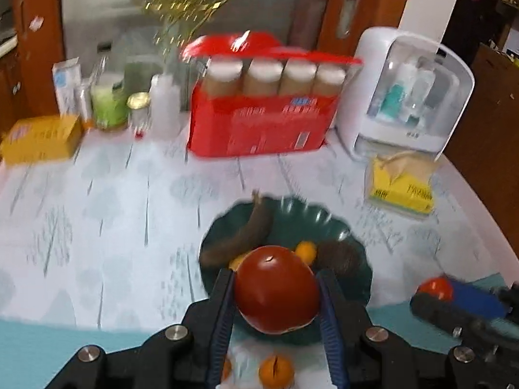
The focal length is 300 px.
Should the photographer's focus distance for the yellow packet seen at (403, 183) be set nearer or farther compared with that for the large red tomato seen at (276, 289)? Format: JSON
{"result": "farther"}
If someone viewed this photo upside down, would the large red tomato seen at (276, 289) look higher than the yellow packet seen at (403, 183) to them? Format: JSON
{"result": "yes"}
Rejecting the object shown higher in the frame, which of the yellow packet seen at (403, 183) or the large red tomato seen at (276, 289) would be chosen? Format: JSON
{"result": "the large red tomato"}
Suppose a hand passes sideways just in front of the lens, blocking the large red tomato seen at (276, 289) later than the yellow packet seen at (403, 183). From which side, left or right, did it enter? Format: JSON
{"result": "right"}
